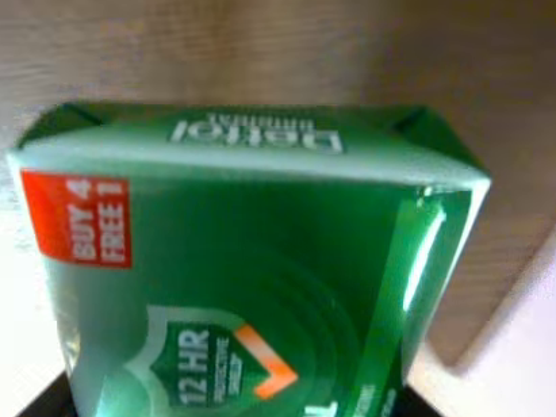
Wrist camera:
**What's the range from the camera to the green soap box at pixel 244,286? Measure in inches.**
That's 2.0 inches.

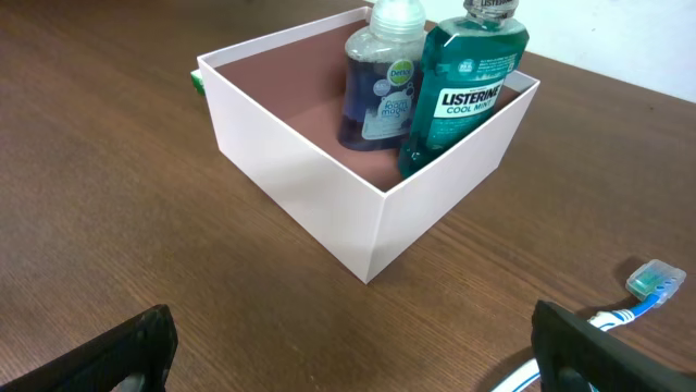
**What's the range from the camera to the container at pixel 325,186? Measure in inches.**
That's 8.6 inches.

